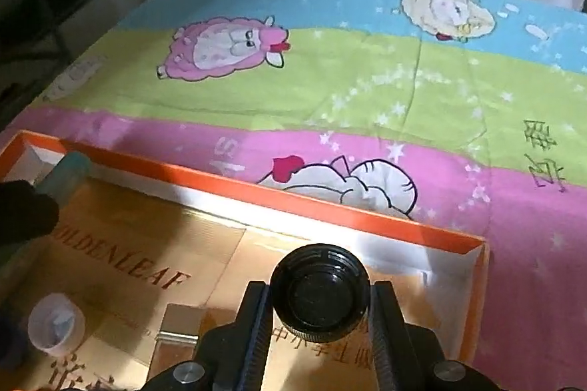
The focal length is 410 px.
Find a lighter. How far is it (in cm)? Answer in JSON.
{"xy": [69, 169], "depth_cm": 17.4}
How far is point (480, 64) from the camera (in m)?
0.283
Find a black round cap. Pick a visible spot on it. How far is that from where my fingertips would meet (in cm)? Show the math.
Where the fingertips would meet: pixel (326, 300), depth ≈ 12.9 cm
Black round cap: pixel (321, 296), depth ≈ 12.0 cm
Ahead = object depth − fingertip depth = 12.0 − 12.9 = -0.9 cm
Right of the fingertips ≈ -0.2 cm
Down from the fingertips ≈ -0.4 cm
Straight-line distance = √(ahead² + right² + down²) = √((-0.9)² + (-0.2)² + (-0.4)²) = 1.0 cm
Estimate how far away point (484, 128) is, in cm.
23.9
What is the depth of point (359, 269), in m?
0.121
